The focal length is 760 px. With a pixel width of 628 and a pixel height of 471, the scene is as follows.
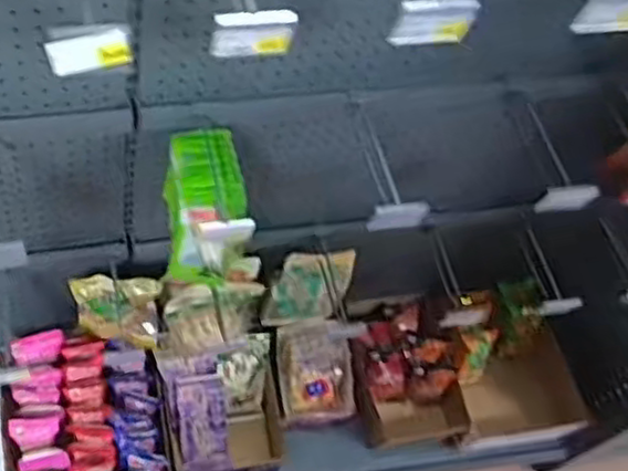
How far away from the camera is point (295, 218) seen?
1239 millimetres

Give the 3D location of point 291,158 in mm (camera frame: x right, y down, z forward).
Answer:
(-38, -110, 1121)

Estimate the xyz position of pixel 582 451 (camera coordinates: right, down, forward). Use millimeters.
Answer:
(550, 461, 1742)

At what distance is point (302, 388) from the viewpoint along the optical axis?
1552mm

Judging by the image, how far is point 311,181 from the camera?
1174mm

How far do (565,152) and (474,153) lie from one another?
5.73 inches

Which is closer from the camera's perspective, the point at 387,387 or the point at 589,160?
the point at 589,160

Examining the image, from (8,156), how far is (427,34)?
575mm

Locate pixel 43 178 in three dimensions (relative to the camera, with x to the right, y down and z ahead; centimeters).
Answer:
(-37.9, -8.0, 102.4)

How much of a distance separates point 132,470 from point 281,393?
1.208 ft

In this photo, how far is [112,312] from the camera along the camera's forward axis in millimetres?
1202

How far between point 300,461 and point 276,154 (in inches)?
26.87

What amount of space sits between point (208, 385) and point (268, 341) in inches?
5.79

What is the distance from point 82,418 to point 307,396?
45.3 cm

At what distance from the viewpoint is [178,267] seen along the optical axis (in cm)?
99.5

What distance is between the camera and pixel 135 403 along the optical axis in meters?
1.38

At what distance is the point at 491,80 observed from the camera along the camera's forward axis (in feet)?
3.61

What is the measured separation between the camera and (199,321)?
128.8cm

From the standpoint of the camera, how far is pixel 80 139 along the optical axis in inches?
38.72

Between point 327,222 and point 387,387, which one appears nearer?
point 327,222
